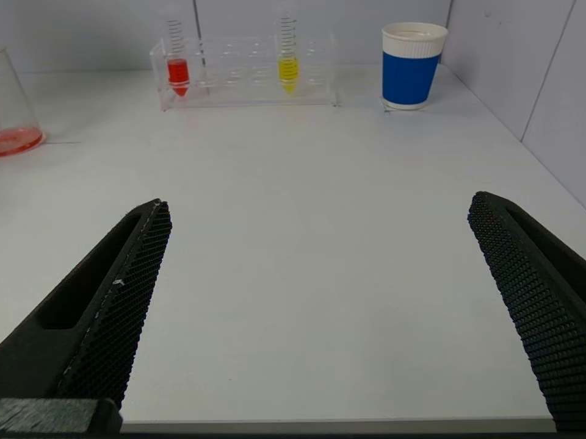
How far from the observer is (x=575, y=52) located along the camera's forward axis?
0.359 m

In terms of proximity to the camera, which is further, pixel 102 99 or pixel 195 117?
pixel 102 99

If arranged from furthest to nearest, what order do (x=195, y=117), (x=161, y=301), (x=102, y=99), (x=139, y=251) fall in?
(x=102, y=99)
(x=195, y=117)
(x=161, y=301)
(x=139, y=251)

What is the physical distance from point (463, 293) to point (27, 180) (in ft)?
1.392

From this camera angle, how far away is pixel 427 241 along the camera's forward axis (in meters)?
0.321

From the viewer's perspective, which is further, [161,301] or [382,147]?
[382,147]

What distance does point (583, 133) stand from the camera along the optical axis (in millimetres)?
353

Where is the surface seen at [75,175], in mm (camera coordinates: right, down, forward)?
(-228, -46, 413)

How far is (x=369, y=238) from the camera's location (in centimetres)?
32.6

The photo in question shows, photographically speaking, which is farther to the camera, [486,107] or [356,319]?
[486,107]

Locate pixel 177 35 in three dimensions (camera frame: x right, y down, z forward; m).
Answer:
(-0.144, -0.230, 0.495)

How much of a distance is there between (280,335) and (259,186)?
175 mm

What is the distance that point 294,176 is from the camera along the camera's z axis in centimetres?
40.2

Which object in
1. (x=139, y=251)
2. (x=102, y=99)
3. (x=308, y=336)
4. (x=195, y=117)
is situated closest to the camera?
(x=139, y=251)

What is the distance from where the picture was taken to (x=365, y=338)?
0.250m

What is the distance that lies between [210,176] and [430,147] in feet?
0.793

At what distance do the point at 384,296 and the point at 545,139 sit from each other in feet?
0.881

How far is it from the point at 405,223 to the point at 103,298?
0.951ft

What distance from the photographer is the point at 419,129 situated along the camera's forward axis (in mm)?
478

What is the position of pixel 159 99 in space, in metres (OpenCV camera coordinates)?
(-0.181, -0.162, 0.537)

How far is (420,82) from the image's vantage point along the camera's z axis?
0.493 metres

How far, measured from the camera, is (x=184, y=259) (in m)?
0.310

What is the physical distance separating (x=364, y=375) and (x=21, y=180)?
1.281 ft
